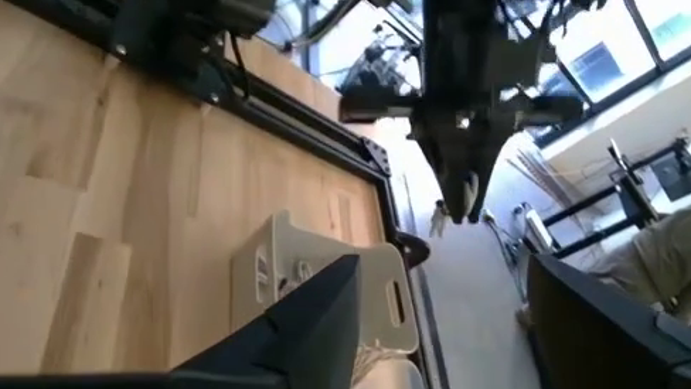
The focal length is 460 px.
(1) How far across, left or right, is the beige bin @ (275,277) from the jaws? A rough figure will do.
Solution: 13 cm to the left
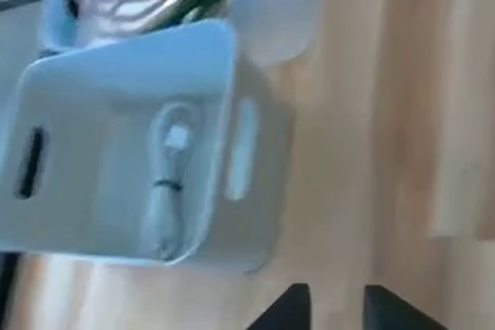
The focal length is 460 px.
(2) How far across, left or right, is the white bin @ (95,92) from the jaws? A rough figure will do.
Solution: 16 cm to the left
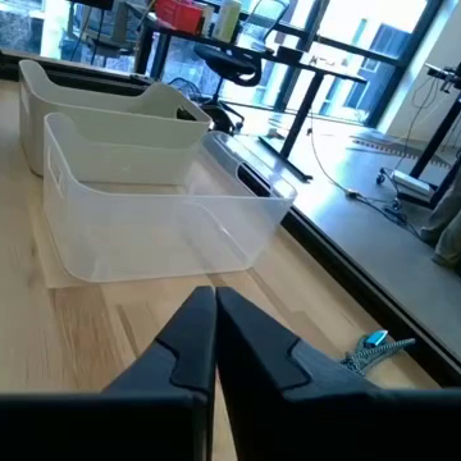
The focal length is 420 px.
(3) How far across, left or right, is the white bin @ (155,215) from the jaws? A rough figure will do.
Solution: 3 cm to the left
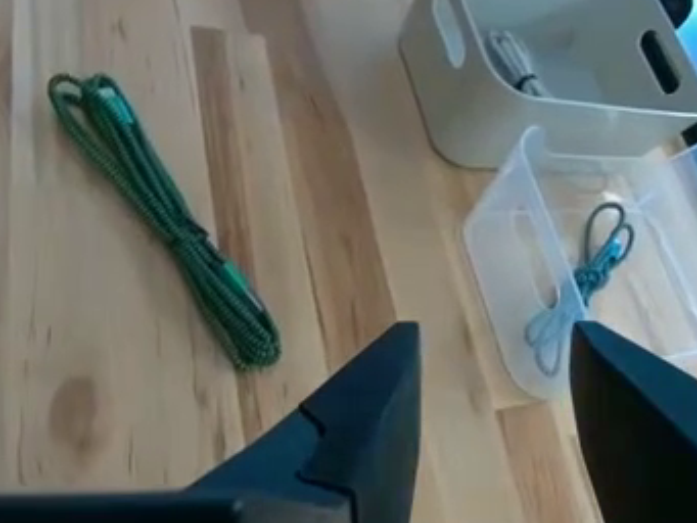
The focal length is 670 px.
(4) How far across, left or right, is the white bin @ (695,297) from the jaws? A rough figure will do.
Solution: 17 cm to the right
